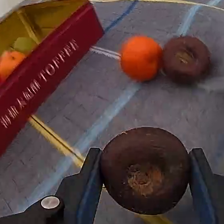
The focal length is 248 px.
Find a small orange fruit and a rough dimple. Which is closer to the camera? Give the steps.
Small orange fruit: at (140, 58), depth ~ 20.1 cm
Rough dimple: at (146, 175), depth ~ 10.2 cm
Comparison: 10.2 < 20.1
Answer: rough dimple
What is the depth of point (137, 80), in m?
0.217
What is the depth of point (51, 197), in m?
0.078
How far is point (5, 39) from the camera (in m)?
0.352
